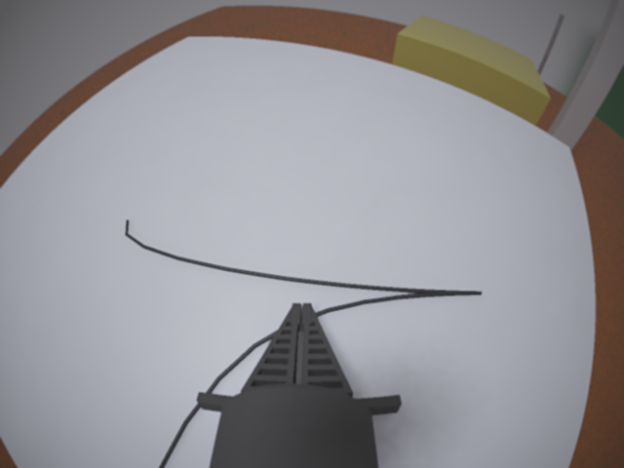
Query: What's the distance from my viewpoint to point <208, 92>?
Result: around 330 millimetres
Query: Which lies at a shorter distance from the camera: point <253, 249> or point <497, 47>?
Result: point <253, 249>
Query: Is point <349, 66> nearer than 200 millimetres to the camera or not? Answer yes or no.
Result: no
